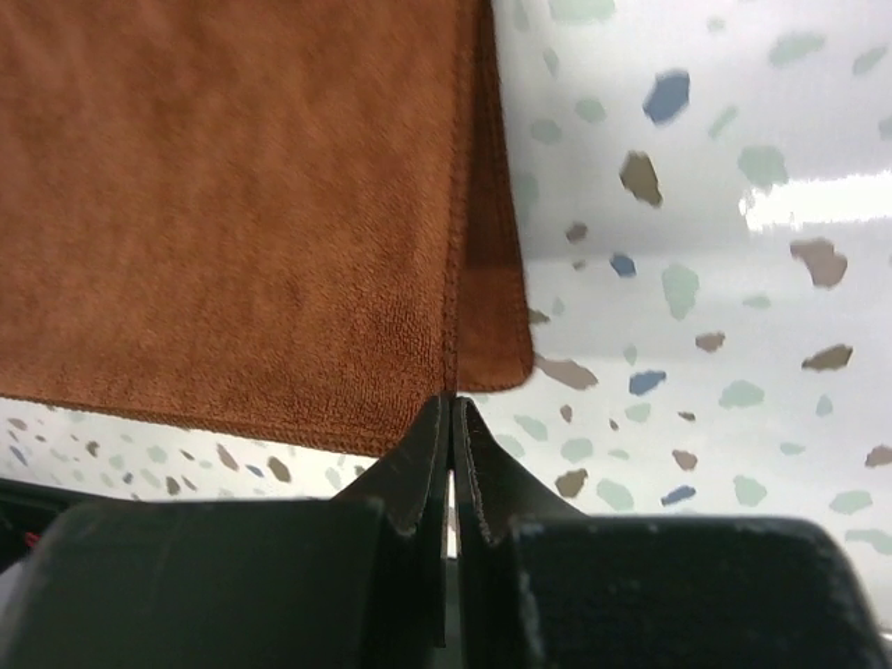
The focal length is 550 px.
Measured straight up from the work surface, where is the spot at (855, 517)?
0.0 cm.

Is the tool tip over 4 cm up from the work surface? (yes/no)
Yes.

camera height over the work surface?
19.6 cm.

